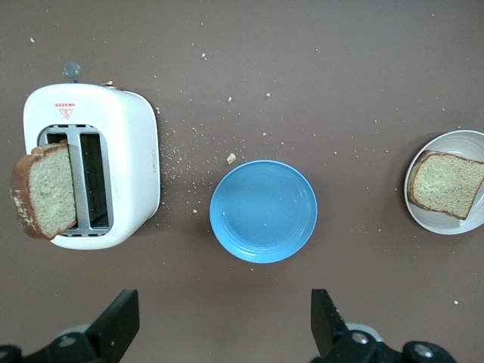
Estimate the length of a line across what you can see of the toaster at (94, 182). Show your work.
Actual size ≈ 21.5 cm
Edges: (87, 84), (99, 248)
Apparent size = sqrt((99 - 87)^2 + (248 - 84)^2) = 164 px
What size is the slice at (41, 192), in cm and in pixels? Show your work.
Actual size ≈ 10.5 cm
Edges: (37, 147), (47, 239)
Apparent size = sqrt((47 - 37)^2 + (239 - 147)^2) = 93 px
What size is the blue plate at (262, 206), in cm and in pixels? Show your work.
Actual size ≈ 19.7 cm
Edges: (209, 211), (316, 211)
Apparent size = 316 - 209 = 107 px
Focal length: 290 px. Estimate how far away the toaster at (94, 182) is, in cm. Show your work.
Distance = focal length * actual size / apparent size = 290 * 21.5 / 164 = 38.0 cm
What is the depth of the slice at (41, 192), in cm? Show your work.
Distance = focal length * actual size / apparent size = 290 * 10.5 / 93 = 32.7 cm
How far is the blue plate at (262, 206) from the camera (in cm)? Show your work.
Distance = focal length * actual size / apparent size = 290 * 19.7 / 107 = 53.4 cm
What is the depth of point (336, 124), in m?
0.532
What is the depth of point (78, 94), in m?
0.356
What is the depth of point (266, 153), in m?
0.540
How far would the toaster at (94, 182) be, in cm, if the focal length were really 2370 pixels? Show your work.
Distance = focal length * actual size / apparent size = 2370 * 21.5 / 164 = 310.7 cm
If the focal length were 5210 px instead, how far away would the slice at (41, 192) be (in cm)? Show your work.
Distance = focal length * actual size / apparent size = 5210 * 10.5 / 93 = 588.2 cm
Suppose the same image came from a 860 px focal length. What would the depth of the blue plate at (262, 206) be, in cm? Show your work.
Distance = focal length * actual size / apparent size = 860 * 19.7 / 107 = 158.3 cm
